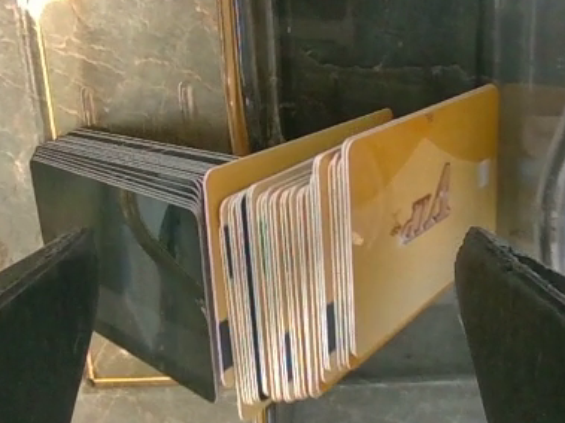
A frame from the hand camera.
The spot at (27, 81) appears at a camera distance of 21 centimetres.
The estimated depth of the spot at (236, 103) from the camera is 21 centimetres.
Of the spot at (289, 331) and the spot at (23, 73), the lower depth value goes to the spot at (289, 331).
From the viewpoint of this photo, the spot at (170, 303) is 16 centimetres away.
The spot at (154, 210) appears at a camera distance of 15 centimetres.
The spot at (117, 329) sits 18 centimetres from the camera.
